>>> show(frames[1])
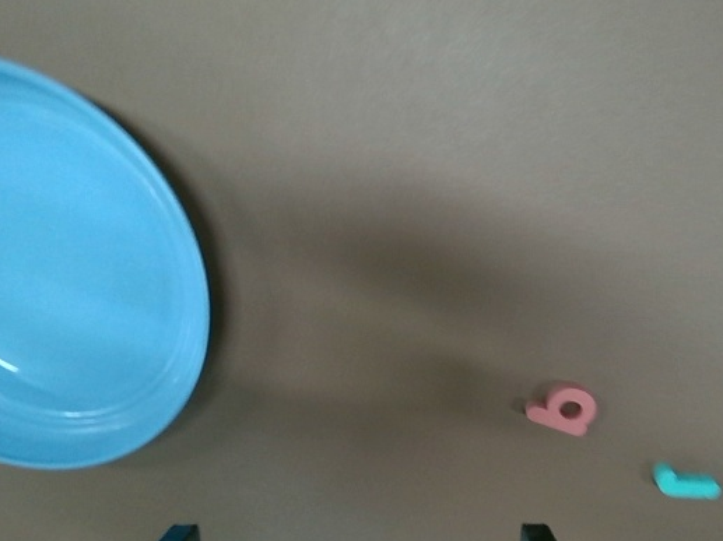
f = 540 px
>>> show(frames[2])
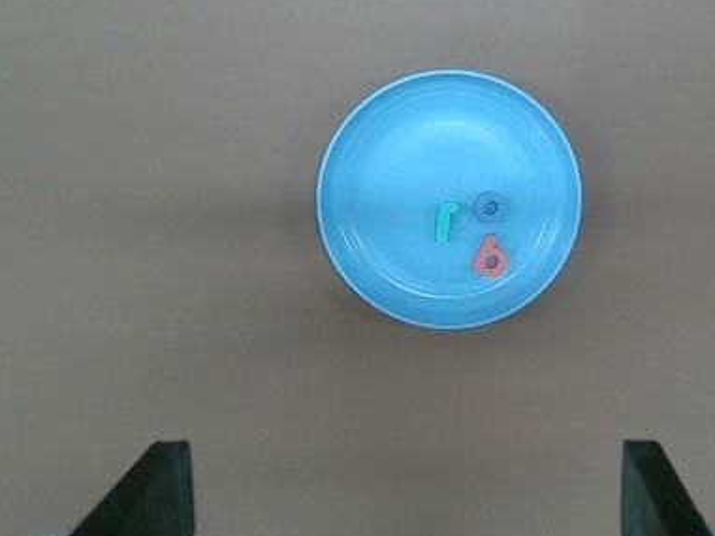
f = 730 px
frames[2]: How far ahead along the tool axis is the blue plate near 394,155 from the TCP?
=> 39.9cm
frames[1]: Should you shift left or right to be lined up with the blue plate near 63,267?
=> Left
